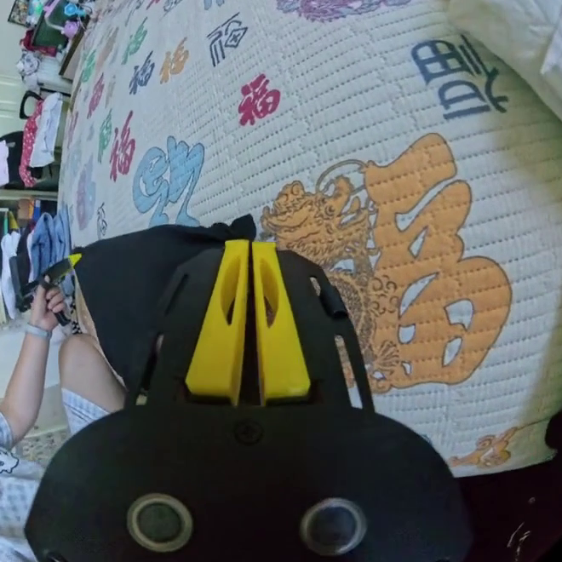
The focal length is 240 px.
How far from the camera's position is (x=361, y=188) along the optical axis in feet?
0.49

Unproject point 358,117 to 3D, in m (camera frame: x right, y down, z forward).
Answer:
(0.057, -0.110, 0.138)

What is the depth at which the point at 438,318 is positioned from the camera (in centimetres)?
13.9

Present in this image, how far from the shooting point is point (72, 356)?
0.47 m

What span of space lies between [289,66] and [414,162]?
0.13m

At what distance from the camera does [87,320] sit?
53.6 cm

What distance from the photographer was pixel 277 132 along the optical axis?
17.0cm

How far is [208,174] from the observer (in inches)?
8.42

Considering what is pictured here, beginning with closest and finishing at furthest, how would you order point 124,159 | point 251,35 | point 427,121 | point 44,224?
point 427,121 < point 251,35 < point 124,159 < point 44,224

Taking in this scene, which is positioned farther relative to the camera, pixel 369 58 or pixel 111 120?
pixel 111 120

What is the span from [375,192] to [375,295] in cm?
6.7

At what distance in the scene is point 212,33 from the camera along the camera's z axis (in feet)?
0.59

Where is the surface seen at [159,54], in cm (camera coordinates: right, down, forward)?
(-18.0, -34.4, 22.9)

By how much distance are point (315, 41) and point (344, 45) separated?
1.10 inches

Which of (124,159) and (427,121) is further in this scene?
(124,159)

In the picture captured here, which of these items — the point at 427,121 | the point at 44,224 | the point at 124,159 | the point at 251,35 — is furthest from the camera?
the point at 44,224

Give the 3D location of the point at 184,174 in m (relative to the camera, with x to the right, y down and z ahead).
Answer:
(-0.106, -0.116, 0.232)

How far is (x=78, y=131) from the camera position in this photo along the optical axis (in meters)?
0.47

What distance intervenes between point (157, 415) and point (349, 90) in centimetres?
20.6

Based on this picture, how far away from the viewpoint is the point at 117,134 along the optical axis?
311 mm

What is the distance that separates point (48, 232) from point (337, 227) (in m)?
0.82

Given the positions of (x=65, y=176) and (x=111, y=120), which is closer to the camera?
(x=111, y=120)

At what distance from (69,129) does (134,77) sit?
695mm
